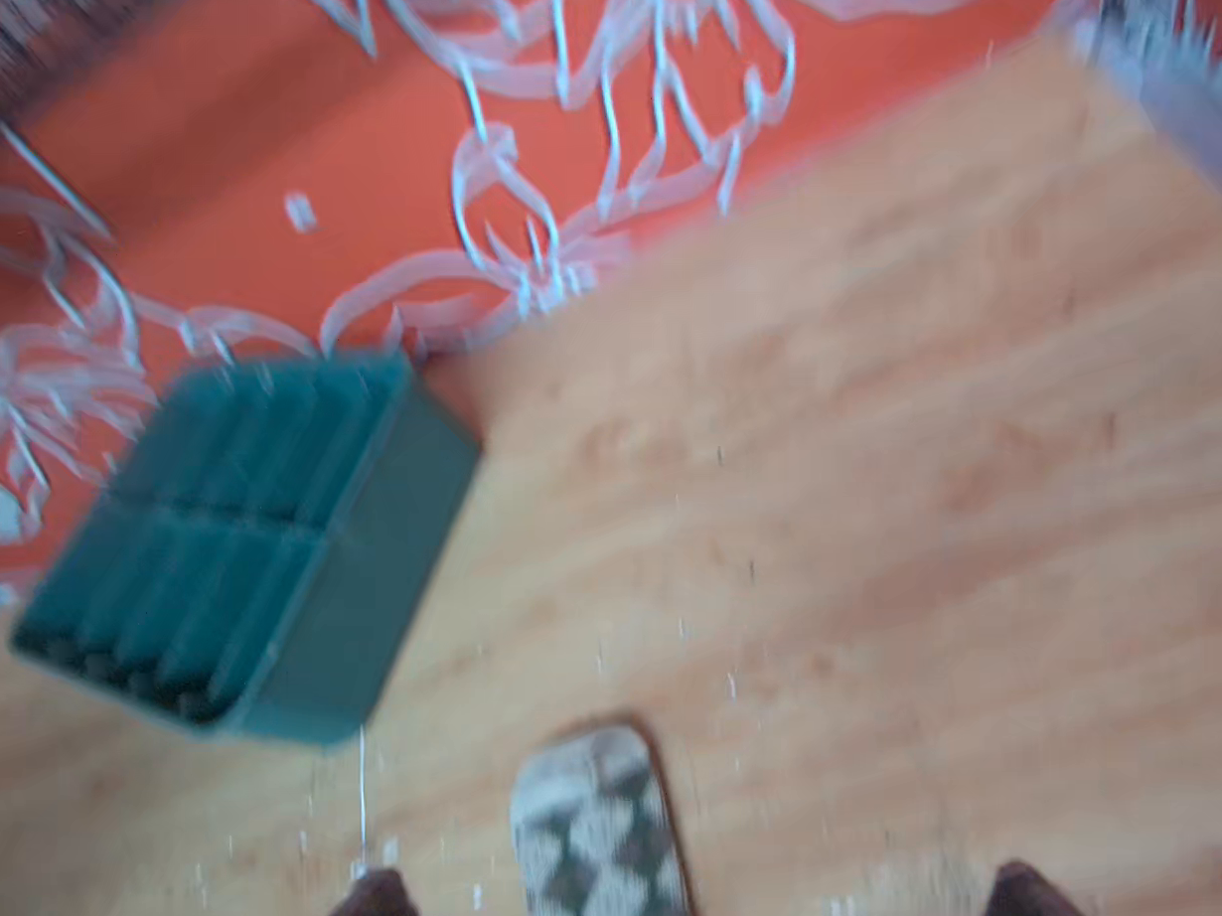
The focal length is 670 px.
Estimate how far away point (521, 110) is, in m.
0.455
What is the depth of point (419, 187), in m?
0.482
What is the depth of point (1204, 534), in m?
0.273
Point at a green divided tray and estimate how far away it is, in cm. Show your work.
Pixel: (225, 601)
Opposite edges: (171, 720), (329, 360)
Span in pixels = √((329 − 171)² + (720 − 360)²) = 393 px
Physical span ≈ 23.5 cm
Depth = focal length × physical span ÷ span in pixels = 670 × 23.5 ÷ 393 = 40.1 cm
